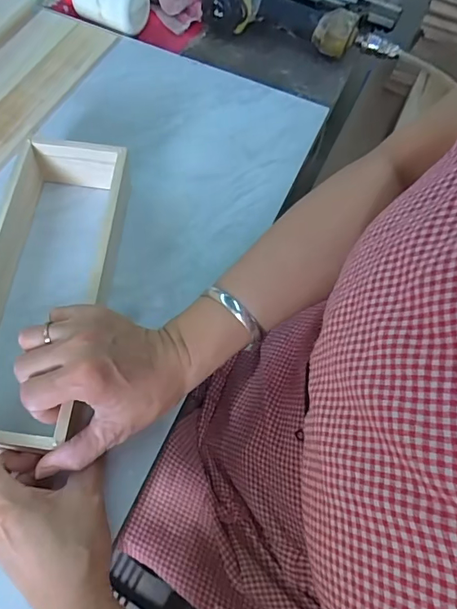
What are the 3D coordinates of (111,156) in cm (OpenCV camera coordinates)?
(-11.5, -14.3, 42.4)

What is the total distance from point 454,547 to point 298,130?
0.473m

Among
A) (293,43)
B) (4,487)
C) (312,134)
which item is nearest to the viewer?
(4,487)

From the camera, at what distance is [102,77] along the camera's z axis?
1.727 feet

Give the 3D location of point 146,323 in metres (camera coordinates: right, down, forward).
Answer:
(-0.078, 0.018, 0.408)

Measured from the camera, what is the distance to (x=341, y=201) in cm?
33.0

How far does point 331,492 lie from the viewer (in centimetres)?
19.7

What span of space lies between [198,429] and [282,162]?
302mm

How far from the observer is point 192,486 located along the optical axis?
0.396 m

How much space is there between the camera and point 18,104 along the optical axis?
1.624ft

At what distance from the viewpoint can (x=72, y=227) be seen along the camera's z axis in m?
0.441

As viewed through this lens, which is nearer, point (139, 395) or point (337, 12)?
point (139, 395)

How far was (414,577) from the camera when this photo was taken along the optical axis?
159 millimetres

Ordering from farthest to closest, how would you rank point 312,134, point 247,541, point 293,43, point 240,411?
point 293,43 > point 312,134 > point 240,411 > point 247,541

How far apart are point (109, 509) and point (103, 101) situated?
1.421 feet

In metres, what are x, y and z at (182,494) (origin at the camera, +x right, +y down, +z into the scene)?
(-0.043, 0.166, 0.395)

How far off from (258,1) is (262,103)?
0.152 m

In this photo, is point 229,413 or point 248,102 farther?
point 248,102

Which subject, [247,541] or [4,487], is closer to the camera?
[4,487]

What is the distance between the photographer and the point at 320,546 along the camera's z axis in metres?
0.202

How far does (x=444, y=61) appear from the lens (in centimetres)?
89.7

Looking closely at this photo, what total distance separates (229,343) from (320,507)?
0.479 ft

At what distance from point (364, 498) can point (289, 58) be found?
585mm
